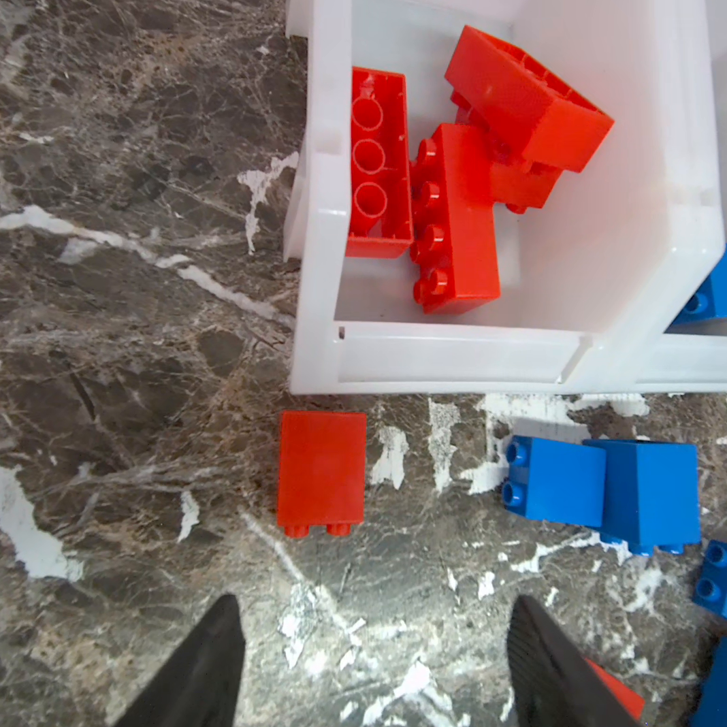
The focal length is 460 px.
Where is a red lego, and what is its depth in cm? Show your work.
Position in the image: (323, 438)
Edges: (279, 473), (364, 476)
Size in pixels = √((364 - 279)² + (476 - 473)²) = 85 px
Physical size ≈ 3.1 cm
Depth = focal length × physical size / size in pixels = 460 × 3.1 / 85 = 16.8 cm
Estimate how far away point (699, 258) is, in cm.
14.5
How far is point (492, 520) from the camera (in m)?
0.203
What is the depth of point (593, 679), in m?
0.070
